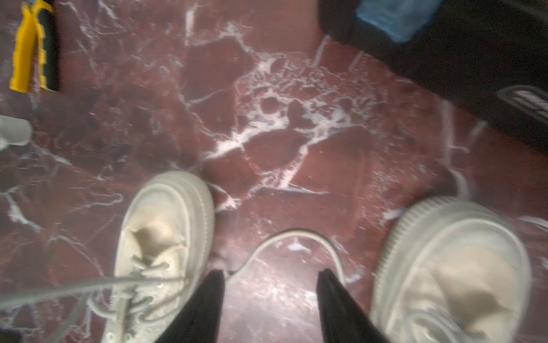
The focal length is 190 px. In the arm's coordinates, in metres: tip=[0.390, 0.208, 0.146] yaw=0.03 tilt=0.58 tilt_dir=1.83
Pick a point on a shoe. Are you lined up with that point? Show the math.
Shoe: pixel (164, 243)
Where the gripper would land: (287, 227)
Error right in the image ≈ -0.136 m
Error up in the image ≈ -0.016 m
Image right, in the arm's axes = (cos(yaw), sin(yaw)) = (cos(0.03), sin(0.03)) = (1.000, 0.030)
Image up, in the arm's axes = (-sin(yaw), cos(yaw)) = (-0.030, 1.000)
Move = error right × image right + error up × image up = -0.136 × (1.000, 0.030) + (-0.016) × (-0.030, 1.000) = (-0.136, -0.020) m
New position = tip + move = (0.390, 0.208) + (-0.136, -0.020) = (0.254, 0.188) m
Length of the move = √((-0.136)² + (-0.020)²) = 0.137 m
Lined up (within 0.02 m)? 0.137 ≥ 0.02, so no
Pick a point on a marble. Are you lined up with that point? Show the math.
Marble: pixel (214, 88)
Where the gripper would land: (287, 227)
Error right in the image ≈ -0.092 m
Error up in the image ≈ 0.160 m
Image right, in the arm's axes = (cos(yaw), sin(yaw)) = (cos(0.03), sin(0.03)) = (1.000, 0.030)
Image up, in the arm's axes = (-sin(yaw), cos(yaw)) = (-0.030, 1.000)
Move = error right × image right + error up × image up = -0.092 × (1.000, 0.030) + 0.160 × (-0.030, 1.000) = (-0.097, 0.157) m
New position = tip + move = (0.390, 0.208) + (-0.097, 0.157) = (0.293, 0.365) m
Length of the move = √((-0.097)² + 0.157²) = 0.185 m
Lined up (within 0.02 m)? 0.185 ≥ 0.02, so no
